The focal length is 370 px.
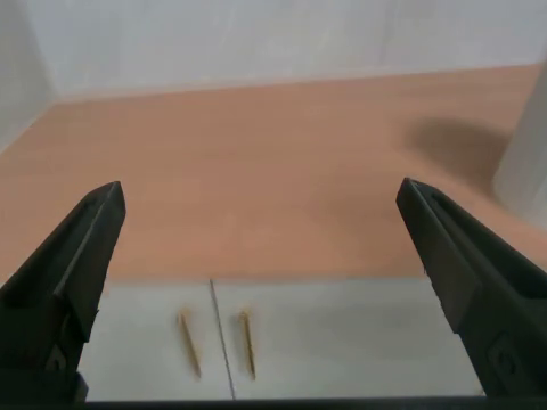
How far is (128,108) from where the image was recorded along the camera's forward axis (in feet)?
2.499

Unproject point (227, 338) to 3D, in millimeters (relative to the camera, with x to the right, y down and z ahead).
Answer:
(-66, 187, 509)

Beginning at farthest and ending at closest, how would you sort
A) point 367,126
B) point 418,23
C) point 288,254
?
point 418,23 > point 367,126 > point 288,254

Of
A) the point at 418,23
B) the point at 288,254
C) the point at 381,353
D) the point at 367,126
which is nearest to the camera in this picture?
the point at 288,254

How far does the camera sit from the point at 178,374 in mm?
582

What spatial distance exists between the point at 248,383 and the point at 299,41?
712 millimetres

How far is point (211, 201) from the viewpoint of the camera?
49.9 cm

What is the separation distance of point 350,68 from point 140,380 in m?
0.793

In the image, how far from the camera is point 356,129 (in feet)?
2.200

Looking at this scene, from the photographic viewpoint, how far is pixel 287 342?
1.708ft

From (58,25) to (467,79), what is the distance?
914 mm

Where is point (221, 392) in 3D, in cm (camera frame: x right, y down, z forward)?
(-9.1, 32.5, 62.6)

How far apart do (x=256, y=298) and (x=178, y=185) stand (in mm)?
206

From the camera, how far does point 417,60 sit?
888mm

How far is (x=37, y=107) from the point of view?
0.787 m

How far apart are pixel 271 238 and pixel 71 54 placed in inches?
28.32

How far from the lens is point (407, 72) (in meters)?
0.900

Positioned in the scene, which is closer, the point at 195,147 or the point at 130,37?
the point at 195,147

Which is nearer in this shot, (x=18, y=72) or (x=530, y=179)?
(x=530, y=179)

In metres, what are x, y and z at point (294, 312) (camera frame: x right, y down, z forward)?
(0.025, 0.136, 0.468)

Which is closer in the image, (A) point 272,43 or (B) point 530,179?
(B) point 530,179

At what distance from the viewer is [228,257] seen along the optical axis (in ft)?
1.364

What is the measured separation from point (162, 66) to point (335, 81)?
40.7 cm
